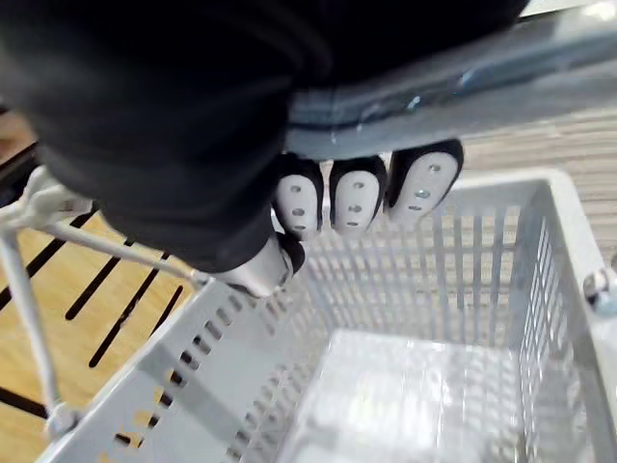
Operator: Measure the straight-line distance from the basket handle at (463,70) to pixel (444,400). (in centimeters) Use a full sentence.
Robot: In the real scene, the basket handle at (463,70) and pixel (444,400) are separated by 33.1 cm, point to point.
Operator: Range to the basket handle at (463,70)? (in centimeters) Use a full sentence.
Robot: The estimated depth of the basket handle at (463,70) from the camera is 5.2 cm.
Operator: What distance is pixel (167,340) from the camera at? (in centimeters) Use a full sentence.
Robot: The image puts pixel (167,340) at a depth of 21.4 cm.
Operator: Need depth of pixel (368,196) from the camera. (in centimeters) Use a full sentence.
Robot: The camera sees pixel (368,196) at a depth of 9.2 cm.
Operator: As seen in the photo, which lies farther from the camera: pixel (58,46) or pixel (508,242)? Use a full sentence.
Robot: Seen from the camera, of pixel (58,46) and pixel (508,242) the further one is pixel (508,242).
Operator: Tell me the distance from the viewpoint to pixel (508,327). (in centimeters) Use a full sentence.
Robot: Relative to the camera, pixel (508,327) sits at a depth of 27.8 cm.
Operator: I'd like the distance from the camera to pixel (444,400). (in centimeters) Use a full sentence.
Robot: In this image, the depth of pixel (444,400) is roughly 29.5 cm.
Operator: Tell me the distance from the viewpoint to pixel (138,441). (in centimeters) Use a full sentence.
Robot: In camera coordinates, pixel (138,441) has a depth of 19.4 cm.
